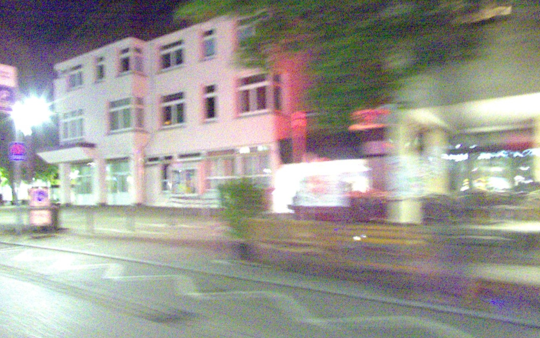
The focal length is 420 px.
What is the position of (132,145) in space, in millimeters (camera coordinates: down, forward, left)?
(-1532, 27090, 9215)

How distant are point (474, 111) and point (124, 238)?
10560mm

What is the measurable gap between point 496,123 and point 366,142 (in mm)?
6816

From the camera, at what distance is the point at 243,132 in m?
23.8

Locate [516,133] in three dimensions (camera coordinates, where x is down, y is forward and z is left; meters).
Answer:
(-1.16, 15.20, -8.42)

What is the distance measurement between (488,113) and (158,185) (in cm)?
2078

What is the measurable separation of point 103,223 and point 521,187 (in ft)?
55.3

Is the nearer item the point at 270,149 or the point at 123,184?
the point at 270,149

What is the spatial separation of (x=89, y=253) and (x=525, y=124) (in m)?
14.0

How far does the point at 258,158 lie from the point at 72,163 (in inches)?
594

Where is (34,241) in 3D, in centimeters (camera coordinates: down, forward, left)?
(224, 1268, 759)

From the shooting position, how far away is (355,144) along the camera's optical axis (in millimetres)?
20577

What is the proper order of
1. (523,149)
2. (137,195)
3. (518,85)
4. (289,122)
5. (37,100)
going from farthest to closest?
(37,100) > (137,195) > (289,122) > (523,149) > (518,85)

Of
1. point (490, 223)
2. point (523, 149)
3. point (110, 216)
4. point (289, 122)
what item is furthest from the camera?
point (289, 122)

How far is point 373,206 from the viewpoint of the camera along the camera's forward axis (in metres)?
11.6

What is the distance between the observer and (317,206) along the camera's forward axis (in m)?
12.2

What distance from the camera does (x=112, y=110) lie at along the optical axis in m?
29.3

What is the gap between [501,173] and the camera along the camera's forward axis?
15139 millimetres

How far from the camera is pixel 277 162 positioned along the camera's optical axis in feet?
75.5

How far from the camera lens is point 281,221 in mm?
7454

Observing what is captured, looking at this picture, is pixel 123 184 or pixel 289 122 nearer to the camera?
pixel 289 122

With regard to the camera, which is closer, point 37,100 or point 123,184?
point 123,184

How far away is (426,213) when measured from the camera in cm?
1174
